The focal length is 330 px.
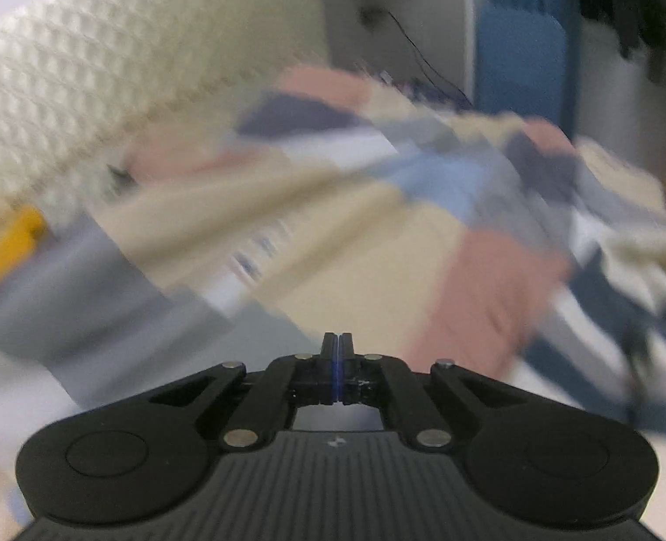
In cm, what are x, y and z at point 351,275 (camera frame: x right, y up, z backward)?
(2.0, -0.5, -34.8)

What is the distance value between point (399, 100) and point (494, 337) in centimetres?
58.4

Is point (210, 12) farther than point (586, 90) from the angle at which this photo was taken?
No

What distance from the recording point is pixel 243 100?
2.420ft

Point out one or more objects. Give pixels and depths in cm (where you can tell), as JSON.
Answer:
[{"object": "blurred patchwork bed cover", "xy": [339, 234], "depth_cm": 37.0}, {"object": "striped sweater", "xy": [636, 296]}, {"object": "white textured panel", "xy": [98, 99], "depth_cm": 45.4}]

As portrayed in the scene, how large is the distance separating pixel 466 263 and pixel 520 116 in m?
1.214

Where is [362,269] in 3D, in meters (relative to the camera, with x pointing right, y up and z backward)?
(0.032, 0.002, -0.353)

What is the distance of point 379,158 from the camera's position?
0.446 meters

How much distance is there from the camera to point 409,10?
42.45 inches

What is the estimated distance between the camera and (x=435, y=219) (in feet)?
1.334

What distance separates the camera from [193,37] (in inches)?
22.19

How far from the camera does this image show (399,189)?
42.3cm

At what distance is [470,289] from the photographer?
1.090 feet

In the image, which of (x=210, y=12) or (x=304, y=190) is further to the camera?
(x=210, y=12)

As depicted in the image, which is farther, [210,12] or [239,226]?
[210,12]

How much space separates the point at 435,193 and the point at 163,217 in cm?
34.8

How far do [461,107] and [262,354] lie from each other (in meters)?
1.286

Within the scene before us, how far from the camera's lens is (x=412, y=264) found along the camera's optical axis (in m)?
0.360
